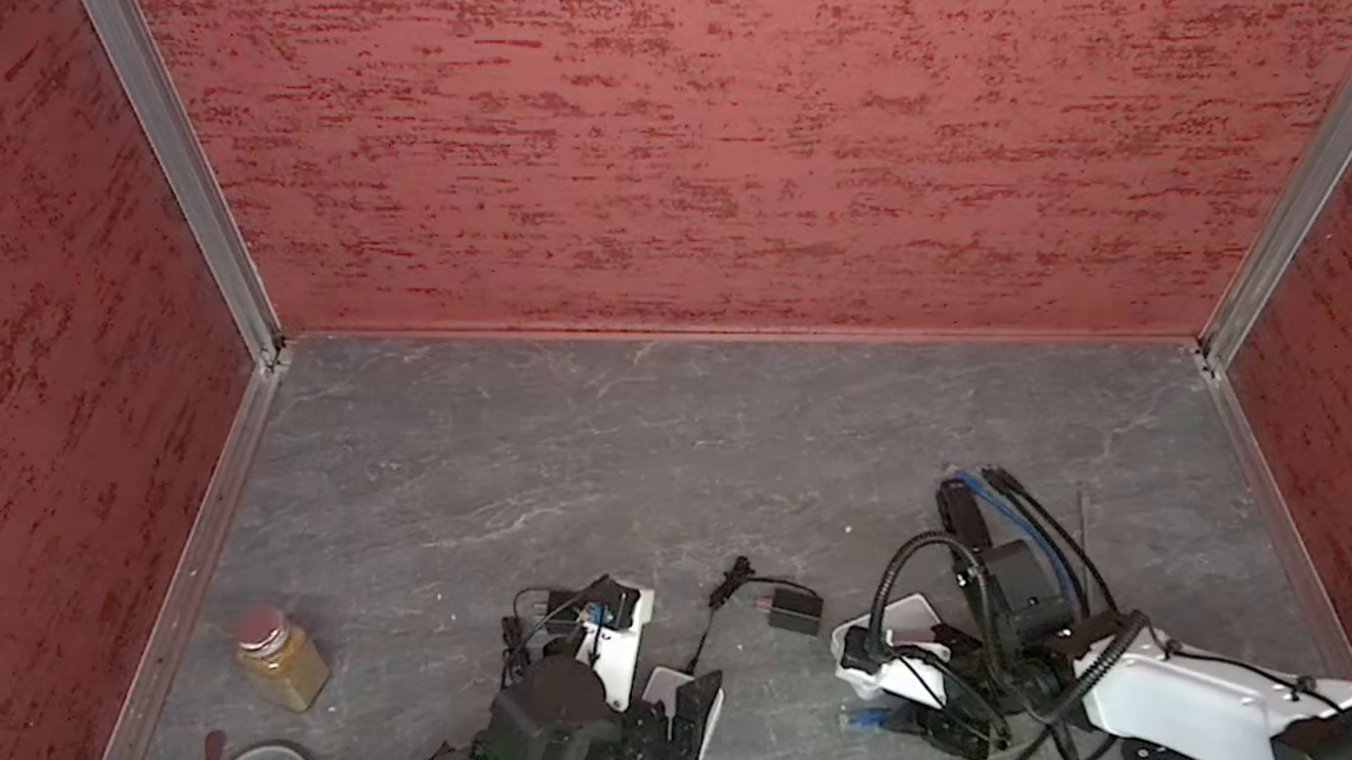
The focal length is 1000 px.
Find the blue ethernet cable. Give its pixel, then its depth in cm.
(969, 479), 109.8 cm
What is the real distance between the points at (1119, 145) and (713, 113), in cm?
43.4
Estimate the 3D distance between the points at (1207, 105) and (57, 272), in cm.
111.6
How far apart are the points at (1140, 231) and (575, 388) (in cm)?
68.4
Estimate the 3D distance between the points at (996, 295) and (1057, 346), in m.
0.106
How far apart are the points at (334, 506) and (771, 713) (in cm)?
51.5
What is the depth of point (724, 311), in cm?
124.4
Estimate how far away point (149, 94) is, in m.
0.986
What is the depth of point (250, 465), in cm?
112.9
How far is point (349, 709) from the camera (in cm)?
93.3
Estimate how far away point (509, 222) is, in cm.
113.7
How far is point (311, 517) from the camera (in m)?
1.068
